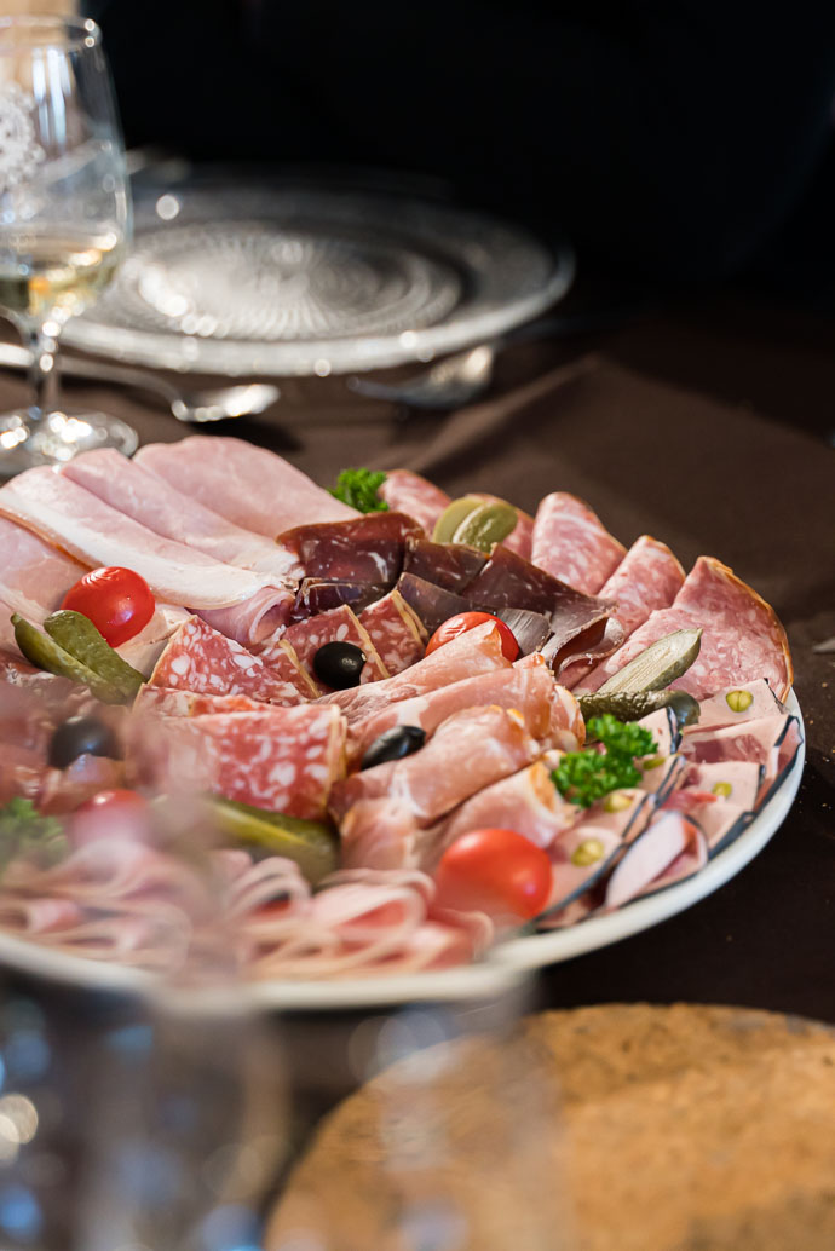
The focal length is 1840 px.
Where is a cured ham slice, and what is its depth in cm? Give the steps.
Location: (473, 693)
Endpoints: (351, 726), (574, 698)
Size in the image = √((574 − 351)² + (726 − 698)²) = 225 px
Actual size ≈ 7.0 cm
Depth = focal length × actual size ÷ size in the image = 1840 × 7.0 ÷ 225 = 57.2 cm
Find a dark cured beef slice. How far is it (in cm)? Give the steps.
Location: (353, 547)
Endpoints: (283, 546), (422, 536)
Size in the image = √((422 − 283)² + (546 − 536)²) = 139 px
Actual size ≈ 5.0 cm
Depth = focal length × actual size ÷ size in the image = 1840 × 5.0 ÷ 139 = 66.2 cm
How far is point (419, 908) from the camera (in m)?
0.503
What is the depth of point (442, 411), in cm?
90.7
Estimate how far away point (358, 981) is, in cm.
47.9
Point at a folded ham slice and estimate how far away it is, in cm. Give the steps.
Location: (242, 484)
Endpoints: (139, 449), (357, 514)
Size in the image = √((357 − 139)² + (514 − 449)²) = 227 px
Actual size ≈ 8.9 cm
Depth = focal length × actual size ÷ size in the image = 1840 × 8.9 ÷ 227 = 72.1 cm
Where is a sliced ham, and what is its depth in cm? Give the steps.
Location: (174, 513)
Endpoints: (69, 461), (294, 576)
Size in the image = √((294 − 69)² + (576 − 461)²) = 253 px
Actual size ≈ 9.5 cm
Depth = focal length × actual size ÷ size in the image = 1840 × 9.5 ÷ 253 = 69.1 cm
